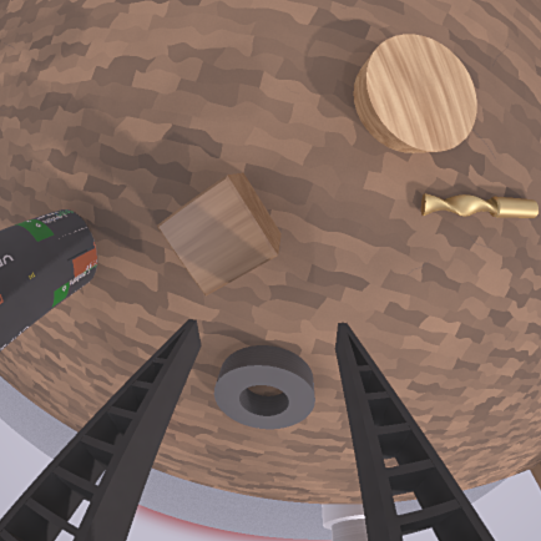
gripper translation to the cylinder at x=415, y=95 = Right by 6.2 cm, up by 10.0 cm and forward by 2.0 cm.
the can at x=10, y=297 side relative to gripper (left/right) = Left.
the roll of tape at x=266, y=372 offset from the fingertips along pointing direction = 2.5 cm.
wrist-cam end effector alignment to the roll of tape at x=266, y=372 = Left by 0.4 cm and down by 4.5 cm.
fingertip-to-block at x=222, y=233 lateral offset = Left by 1.6 cm.
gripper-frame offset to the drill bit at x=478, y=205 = Right by 11.2 cm, up by 5.3 cm and forward by 3.5 cm.
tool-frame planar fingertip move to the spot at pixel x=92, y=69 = Left by 11.0 cm and up by 13.8 cm.
